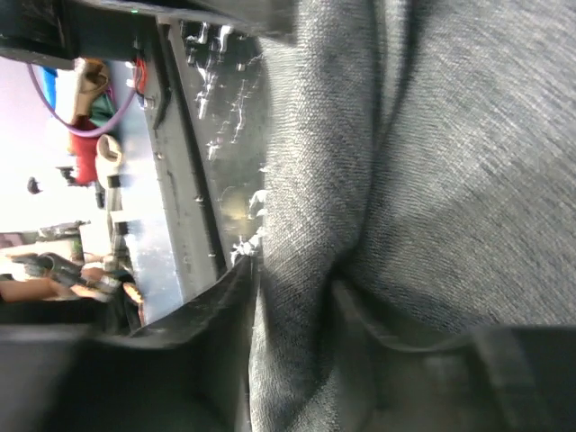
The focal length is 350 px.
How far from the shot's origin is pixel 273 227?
0.412 ft

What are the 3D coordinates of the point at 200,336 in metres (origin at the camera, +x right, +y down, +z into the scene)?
(-0.018, 0.023, 0.071)

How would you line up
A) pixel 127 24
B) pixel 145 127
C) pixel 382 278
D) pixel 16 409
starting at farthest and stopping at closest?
pixel 145 127
pixel 127 24
pixel 382 278
pixel 16 409

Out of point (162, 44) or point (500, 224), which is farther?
point (162, 44)

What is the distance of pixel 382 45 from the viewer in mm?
110

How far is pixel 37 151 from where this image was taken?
246.3cm

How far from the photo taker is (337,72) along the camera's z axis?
0.11 meters

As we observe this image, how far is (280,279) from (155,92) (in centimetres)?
30.4

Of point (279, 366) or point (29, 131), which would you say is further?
point (29, 131)

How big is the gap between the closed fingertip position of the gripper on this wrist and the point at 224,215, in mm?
119

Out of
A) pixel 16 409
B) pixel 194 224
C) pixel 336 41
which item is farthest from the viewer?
pixel 194 224

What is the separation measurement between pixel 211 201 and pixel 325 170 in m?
0.18

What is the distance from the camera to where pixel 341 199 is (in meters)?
0.12

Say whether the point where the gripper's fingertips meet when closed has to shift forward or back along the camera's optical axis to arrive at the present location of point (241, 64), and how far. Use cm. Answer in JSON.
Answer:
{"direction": "forward", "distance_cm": 5.1}

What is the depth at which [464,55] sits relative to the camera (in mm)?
91

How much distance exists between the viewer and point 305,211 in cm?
11.9

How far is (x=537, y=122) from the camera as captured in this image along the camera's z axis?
0.08 meters

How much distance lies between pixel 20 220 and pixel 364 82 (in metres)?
3.14

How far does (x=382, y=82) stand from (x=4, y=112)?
9.936 ft

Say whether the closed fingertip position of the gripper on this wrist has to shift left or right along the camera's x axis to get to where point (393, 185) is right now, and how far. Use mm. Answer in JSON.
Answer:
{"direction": "right", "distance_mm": 36}

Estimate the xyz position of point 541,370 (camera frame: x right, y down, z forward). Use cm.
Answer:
(2.3, 1.4, 3.2)

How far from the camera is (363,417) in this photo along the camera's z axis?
75 millimetres

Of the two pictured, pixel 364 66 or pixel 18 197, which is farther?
pixel 18 197

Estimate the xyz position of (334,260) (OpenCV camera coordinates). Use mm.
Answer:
(15, 14, 125)

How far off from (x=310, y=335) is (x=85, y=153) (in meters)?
0.76

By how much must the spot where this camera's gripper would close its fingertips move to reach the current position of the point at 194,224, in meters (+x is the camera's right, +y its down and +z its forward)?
(-0.085, -0.015, 0.168)

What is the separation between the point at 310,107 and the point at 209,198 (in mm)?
187
